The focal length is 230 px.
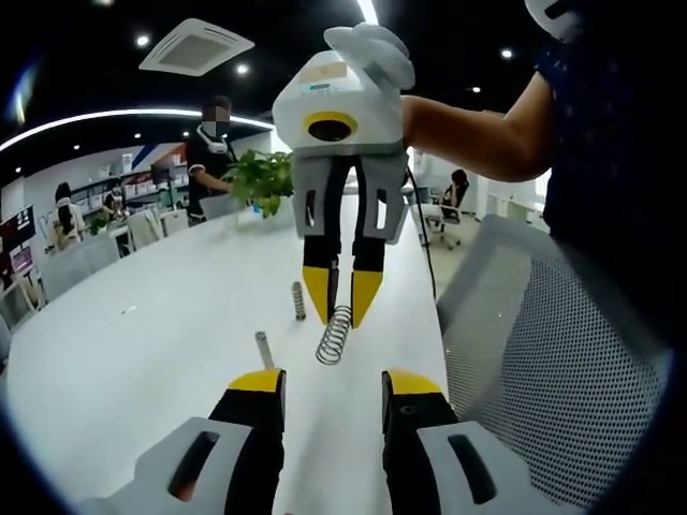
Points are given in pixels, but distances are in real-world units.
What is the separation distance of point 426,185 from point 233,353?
430.9 cm

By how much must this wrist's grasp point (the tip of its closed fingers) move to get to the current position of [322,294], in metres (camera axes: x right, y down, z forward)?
(-0.016, -0.038, 0.048)

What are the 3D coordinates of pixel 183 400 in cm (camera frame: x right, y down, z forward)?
(-17.5, 15.0, 17.4)

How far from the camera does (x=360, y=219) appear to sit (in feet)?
0.507

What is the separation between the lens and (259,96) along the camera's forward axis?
320.7 centimetres

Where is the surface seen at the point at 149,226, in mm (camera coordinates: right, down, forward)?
(-2199, -447, 1913)

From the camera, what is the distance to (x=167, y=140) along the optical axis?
3040 mm

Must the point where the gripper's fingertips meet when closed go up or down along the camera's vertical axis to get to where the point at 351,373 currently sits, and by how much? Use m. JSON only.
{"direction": "down", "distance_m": 0.061}

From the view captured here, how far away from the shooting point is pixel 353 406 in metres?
0.191

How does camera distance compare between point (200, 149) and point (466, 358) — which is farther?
point (200, 149)

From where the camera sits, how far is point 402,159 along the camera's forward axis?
139mm

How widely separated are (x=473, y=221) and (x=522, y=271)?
15.370 feet

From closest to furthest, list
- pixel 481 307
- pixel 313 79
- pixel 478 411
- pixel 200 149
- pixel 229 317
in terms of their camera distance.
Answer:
pixel 313 79 < pixel 478 411 < pixel 481 307 < pixel 229 317 < pixel 200 149

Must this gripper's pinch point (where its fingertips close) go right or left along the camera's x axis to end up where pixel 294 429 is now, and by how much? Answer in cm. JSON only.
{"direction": "left", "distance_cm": 4.5}

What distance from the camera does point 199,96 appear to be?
2491 millimetres

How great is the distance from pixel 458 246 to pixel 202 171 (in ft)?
10.406

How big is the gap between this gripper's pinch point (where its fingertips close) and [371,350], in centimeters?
15.9

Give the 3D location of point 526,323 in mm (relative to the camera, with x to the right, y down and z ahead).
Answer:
(202, 63, 179)

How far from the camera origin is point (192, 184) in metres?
1.209

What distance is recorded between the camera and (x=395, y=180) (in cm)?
14.2

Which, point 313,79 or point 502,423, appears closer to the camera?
point 313,79

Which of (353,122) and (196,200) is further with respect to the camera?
(196,200)

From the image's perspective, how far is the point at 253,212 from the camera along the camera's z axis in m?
1.287

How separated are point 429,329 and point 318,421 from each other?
0.194m

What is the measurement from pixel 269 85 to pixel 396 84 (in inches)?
173.23

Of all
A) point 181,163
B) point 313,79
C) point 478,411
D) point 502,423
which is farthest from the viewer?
point 181,163

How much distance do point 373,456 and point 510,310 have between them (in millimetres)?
216
